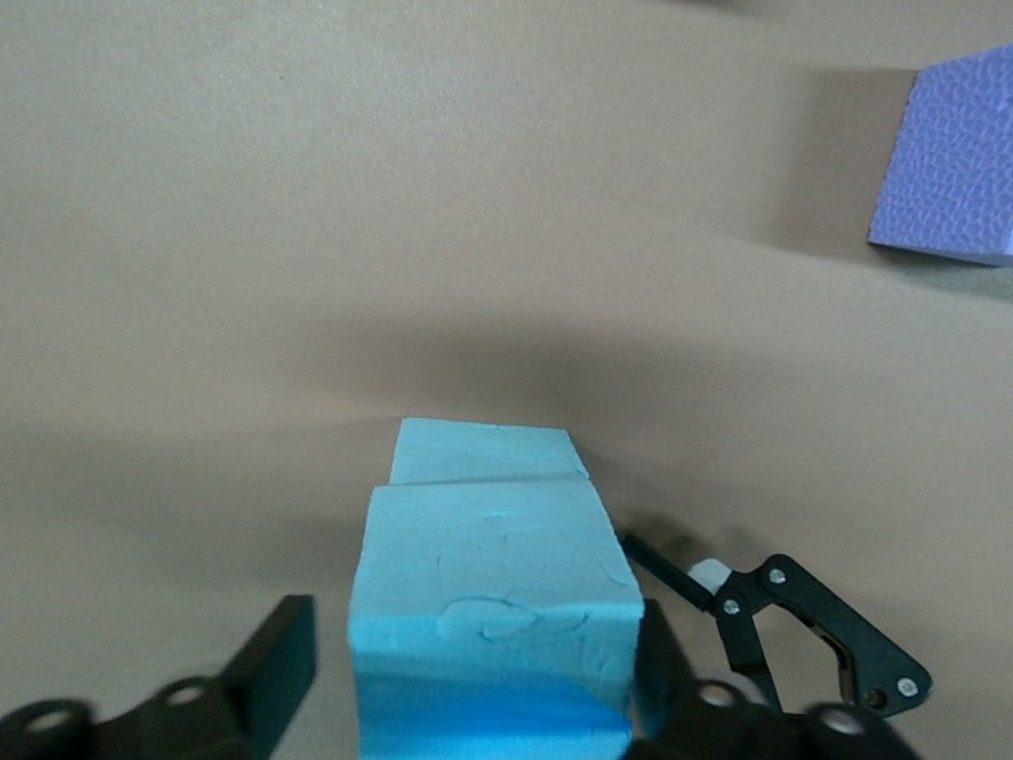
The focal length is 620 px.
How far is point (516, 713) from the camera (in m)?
0.12
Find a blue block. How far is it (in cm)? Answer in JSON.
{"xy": [947, 189], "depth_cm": 18.9}
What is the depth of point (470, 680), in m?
0.12
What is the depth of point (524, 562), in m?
0.13
